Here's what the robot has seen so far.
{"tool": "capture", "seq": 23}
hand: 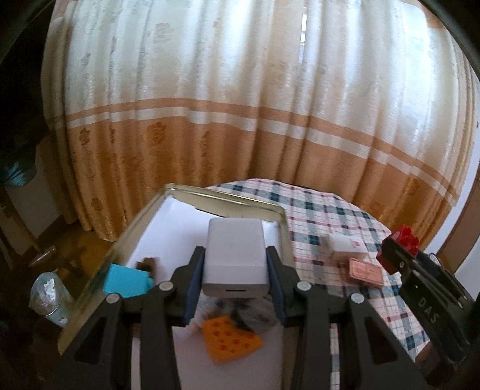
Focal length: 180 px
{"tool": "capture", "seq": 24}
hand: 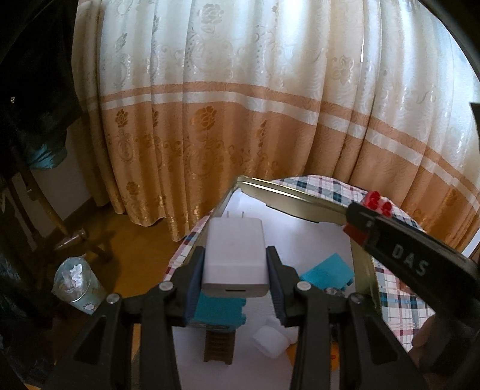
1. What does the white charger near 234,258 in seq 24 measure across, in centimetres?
3.7
